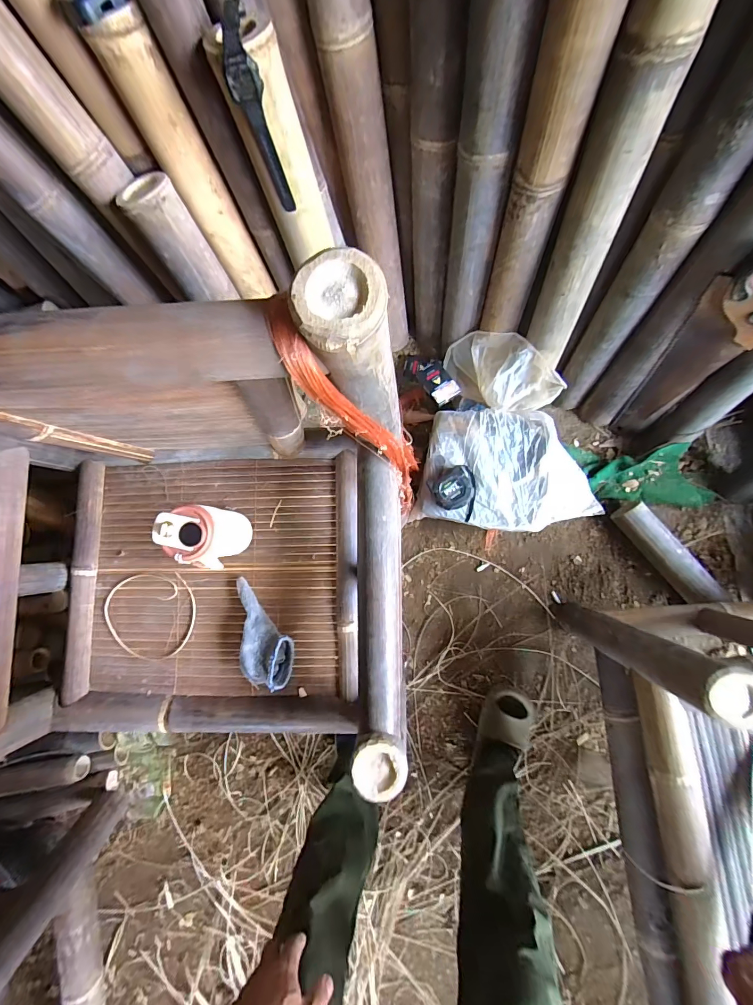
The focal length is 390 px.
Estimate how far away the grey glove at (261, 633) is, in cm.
62.7
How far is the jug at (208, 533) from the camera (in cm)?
59.4
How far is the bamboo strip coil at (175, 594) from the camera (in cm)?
66.8
